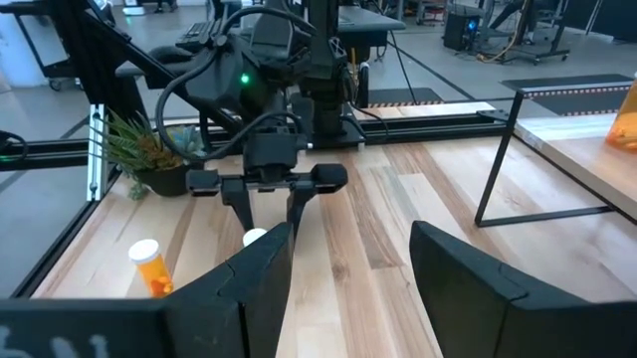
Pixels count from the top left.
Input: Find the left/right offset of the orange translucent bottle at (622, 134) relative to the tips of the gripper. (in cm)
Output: Probably 25.2 cm right.
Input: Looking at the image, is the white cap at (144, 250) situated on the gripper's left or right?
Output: Going by the photo, left.
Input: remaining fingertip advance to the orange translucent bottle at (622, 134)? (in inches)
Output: Roughly 7.2 in.
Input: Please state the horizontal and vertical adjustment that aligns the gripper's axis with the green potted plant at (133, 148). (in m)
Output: The in-plane displacement from the gripper axis to the green potted plant at (133, 148) amounts to 0.258 m left and 0.052 m down.
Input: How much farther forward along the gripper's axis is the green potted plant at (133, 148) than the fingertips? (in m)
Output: Around 0.308 m to go.
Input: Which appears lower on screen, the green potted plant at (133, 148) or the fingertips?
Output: The fingertips are lower in the picture.
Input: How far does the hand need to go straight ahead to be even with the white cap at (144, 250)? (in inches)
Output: Around 6.6 in to go.
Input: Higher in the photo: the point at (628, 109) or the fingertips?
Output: The point at (628, 109) is higher in the photo.
